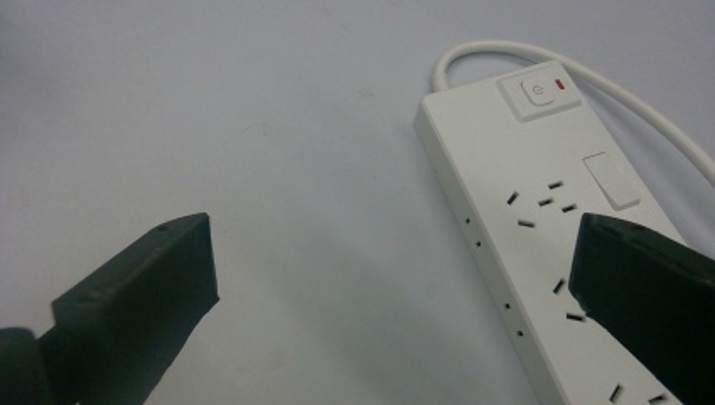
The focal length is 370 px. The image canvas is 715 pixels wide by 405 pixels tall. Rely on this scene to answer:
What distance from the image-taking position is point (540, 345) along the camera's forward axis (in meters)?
0.149

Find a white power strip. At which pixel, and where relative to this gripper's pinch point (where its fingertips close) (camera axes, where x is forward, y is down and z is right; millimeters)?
(540,220), offset (56, 2, 76)

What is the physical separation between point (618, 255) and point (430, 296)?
4.29 inches

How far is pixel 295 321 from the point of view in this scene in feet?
0.570

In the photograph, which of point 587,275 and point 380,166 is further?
point 380,166

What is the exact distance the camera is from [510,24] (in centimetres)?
24.7

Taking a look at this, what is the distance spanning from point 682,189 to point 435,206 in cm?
13.6

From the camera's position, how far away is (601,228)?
0.081 metres

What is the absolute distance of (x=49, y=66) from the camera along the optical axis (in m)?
0.236

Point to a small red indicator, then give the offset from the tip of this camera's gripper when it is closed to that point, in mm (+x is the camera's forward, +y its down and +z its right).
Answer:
(559,83), offset (83, -70, 100)

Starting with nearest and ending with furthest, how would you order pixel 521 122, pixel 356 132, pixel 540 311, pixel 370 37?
pixel 540 311 → pixel 521 122 → pixel 356 132 → pixel 370 37

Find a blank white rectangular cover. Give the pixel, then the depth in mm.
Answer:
[611,179], 174 mm

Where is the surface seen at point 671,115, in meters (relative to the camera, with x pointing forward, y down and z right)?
(0.218, -0.052, 0.189)

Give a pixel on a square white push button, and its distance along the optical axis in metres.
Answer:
(537, 91), 0.193 metres

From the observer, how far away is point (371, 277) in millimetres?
182

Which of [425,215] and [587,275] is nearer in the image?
[587,275]

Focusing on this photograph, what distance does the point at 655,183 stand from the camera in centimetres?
20.1

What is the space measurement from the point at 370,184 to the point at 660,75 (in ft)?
0.655

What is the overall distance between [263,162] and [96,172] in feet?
0.308

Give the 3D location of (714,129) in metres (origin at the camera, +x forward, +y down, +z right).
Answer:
(0.215, -0.043, 0.210)

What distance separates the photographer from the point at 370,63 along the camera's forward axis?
0.235m

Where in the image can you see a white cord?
[506, 51]
